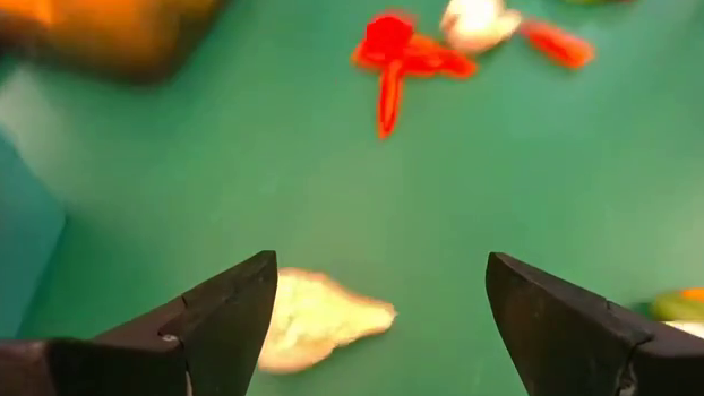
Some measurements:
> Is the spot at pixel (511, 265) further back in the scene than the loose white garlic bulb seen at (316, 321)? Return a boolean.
false
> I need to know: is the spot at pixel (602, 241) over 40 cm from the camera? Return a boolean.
false
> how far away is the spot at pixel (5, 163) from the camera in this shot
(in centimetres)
The spot at pixel (5, 163) sits about 15.5 cm away.
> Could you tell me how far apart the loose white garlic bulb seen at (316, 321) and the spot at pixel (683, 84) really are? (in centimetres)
approx 31.7 cm
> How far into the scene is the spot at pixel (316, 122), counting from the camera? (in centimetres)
The camera is 23.8 cm from the spot at pixel (316, 122).
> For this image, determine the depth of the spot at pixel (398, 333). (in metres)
Around 0.171 m.
